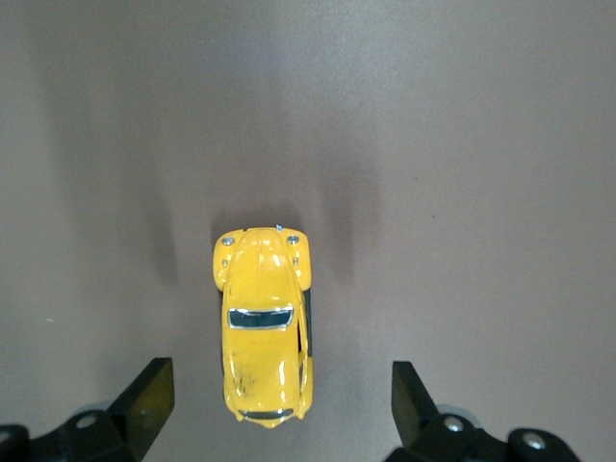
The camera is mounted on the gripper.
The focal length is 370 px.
Give me the range from the camera to the surface at [443, 295]. (Unit: inches)
8.0
Kindly provide the distance between the surface at [131, 247] and the surface at [43, 196]. (Unit: inches)
2.0
Where along the depth axis is the surface at [243, 261], counting from the camera in inches?
6.8
What's the distance to the surface at [1, 318] from the camera position in inches?
7.8
How far away from the viewer does the surface at [43, 196] sit in inches?
7.4
Are the camera and the surface at [131, 247] separated by more than 4 in?
Yes.
Quick one: depth of the surface at [365, 24] in inches?
7.1
What's the depth to the surface at [348, 199] in inches?
7.6
